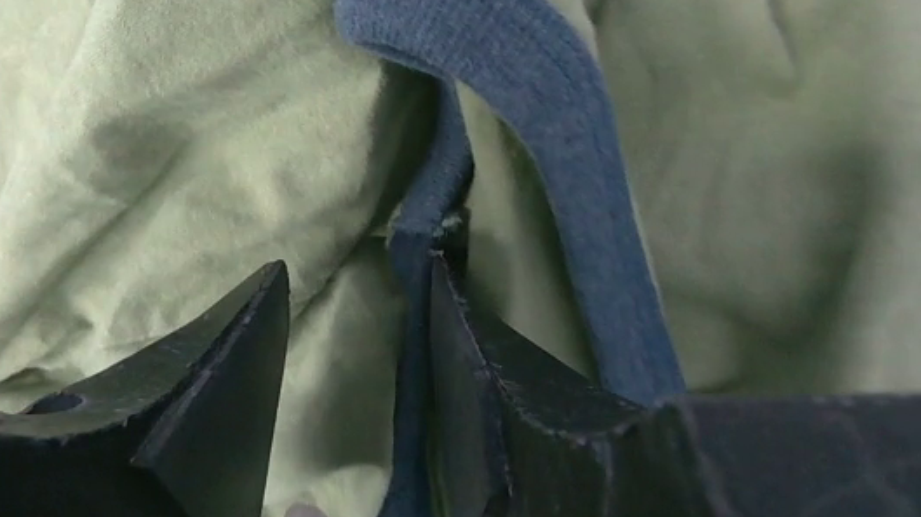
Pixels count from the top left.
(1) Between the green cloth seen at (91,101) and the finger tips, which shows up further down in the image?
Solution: the finger tips
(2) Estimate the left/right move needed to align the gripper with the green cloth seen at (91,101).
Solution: 50 millimetres to the left
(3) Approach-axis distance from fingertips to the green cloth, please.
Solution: 15 millimetres
